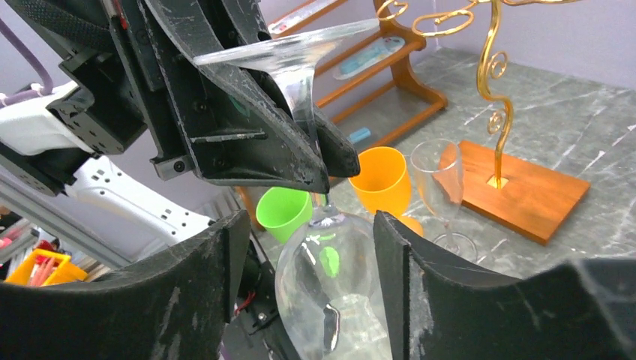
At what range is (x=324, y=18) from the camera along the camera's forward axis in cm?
72.1

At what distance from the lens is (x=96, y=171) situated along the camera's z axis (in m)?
0.444

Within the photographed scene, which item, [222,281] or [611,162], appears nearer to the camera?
[222,281]

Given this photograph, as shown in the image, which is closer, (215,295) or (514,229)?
(215,295)

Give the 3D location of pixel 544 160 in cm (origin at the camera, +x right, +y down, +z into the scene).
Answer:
(37.2, -3.0, 54.4)

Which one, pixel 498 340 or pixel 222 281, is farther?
pixel 222 281

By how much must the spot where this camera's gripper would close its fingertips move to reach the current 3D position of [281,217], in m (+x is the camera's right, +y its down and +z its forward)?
(-0.059, 0.041, 0.353)

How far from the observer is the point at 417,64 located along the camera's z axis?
35.04 inches

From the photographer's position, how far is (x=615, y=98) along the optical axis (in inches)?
22.69

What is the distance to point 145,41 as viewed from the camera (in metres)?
0.147

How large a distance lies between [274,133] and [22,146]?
0.414m

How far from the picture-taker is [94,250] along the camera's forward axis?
0.691 metres

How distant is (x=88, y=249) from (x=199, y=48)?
73.6cm

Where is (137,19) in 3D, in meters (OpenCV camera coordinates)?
(-0.083, -0.071, 0.143)

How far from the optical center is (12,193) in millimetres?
576

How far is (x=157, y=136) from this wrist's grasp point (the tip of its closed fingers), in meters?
0.091

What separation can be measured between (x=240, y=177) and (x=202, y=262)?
73mm

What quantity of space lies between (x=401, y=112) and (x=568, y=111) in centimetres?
31.8

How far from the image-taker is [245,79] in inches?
5.39

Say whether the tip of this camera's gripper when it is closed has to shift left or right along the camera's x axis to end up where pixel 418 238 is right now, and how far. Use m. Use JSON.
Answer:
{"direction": "right", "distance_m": 0.036}

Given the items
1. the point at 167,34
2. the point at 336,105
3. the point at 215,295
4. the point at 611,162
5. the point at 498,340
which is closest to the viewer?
the point at 498,340

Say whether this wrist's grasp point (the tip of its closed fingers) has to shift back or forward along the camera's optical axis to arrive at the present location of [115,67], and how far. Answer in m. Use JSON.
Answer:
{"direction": "forward", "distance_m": 0.081}

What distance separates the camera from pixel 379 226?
0.450ft

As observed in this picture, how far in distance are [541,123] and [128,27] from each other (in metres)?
0.671

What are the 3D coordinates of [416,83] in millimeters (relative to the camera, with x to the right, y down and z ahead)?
(217, -222, 761)

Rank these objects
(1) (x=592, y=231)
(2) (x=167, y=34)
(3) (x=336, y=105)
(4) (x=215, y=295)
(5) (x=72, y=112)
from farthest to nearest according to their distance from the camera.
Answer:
(3) (x=336, y=105) > (1) (x=592, y=231) > (5) (x=72, y=112) > (2) (x=167, y=34) > (4) (x=215, y=295)

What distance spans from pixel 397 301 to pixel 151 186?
0.755 metres
